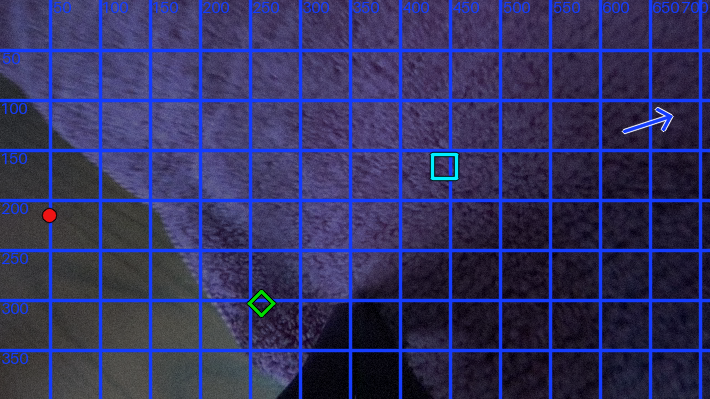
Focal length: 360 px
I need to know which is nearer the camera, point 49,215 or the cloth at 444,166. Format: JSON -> {"estimate": "cloth at 444,166"}
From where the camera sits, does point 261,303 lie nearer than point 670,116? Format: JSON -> {"estimate": false}
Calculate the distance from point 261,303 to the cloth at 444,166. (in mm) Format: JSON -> {"estimate_mm": 69}
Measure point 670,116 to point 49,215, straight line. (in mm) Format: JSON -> {"estimate_mm": 215}
